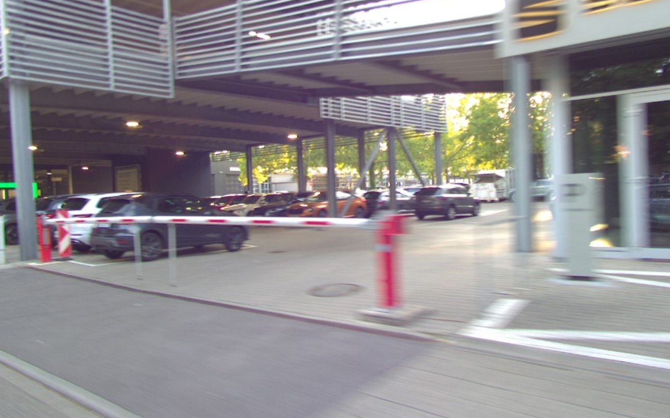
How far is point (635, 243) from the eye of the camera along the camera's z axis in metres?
7.95

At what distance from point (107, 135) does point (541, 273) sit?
2849 cm

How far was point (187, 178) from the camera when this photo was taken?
132 ft

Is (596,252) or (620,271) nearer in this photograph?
(596,252)

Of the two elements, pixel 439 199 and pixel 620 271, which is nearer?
pixel 620 271

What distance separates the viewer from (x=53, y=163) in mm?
42669

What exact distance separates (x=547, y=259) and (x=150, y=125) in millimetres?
22950

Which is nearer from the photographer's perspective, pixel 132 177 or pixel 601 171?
pixel 601 171

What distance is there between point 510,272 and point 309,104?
14372 mm

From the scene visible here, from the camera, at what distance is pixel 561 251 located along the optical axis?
8500 mm

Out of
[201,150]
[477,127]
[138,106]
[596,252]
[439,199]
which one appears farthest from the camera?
[477,127]

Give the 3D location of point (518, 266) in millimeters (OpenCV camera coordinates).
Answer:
(2765, 845, 7997)

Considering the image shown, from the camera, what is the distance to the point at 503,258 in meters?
8.69

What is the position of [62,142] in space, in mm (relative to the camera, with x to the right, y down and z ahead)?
(-14948, -3545, 28323)

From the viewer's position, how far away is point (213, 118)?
76.7 ft

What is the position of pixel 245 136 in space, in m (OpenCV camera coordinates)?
(-5.44, -4.30, 31.63)

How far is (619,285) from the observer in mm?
6474

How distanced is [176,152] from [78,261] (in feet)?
92.5

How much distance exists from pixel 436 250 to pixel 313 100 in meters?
11.3

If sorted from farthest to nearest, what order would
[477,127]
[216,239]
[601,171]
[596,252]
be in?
[477,127] → [216,239] → [601,171] → [596,252]

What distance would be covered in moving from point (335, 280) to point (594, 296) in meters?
3.54

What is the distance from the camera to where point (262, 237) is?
1779 cm

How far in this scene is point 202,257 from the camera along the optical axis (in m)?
12.7
